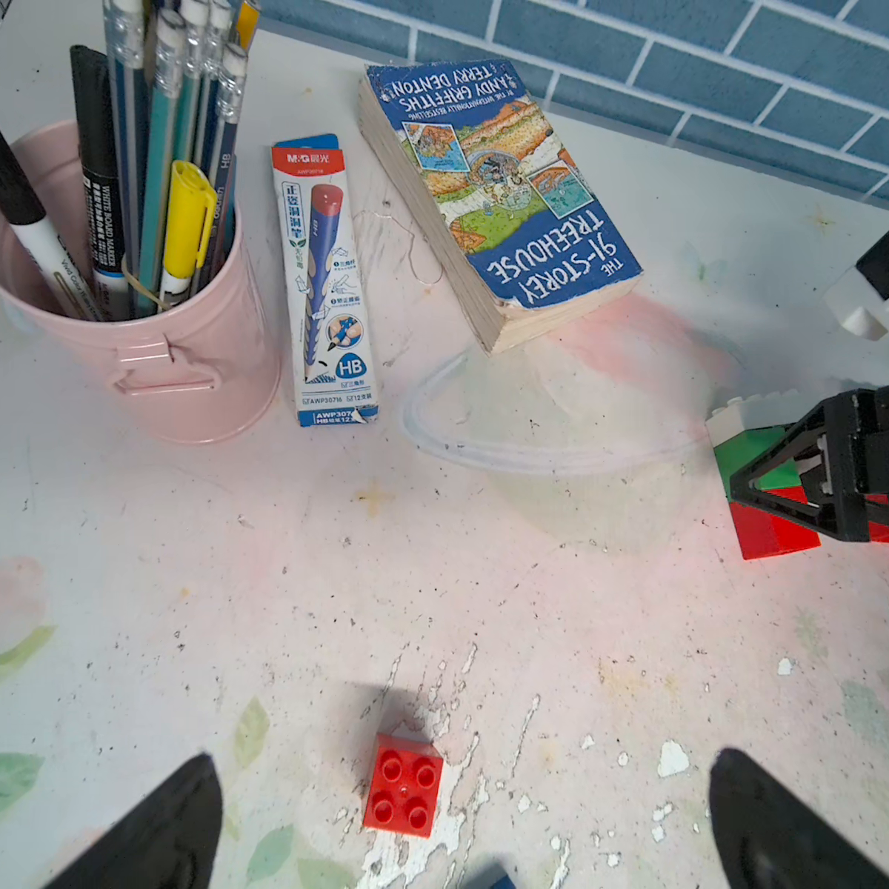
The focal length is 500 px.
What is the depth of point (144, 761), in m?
0.246
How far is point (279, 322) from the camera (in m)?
0.322
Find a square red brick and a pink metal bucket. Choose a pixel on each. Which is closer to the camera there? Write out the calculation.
Square red brick: at (403, 784), depth ≈ 23.1 cm
Pink metal bucket: at (168, 363), depth ≈ 20.7 cm
Comparison: 20.7 < 23.1
Closer to the camera: pink metal bucket
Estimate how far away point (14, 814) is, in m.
0.231
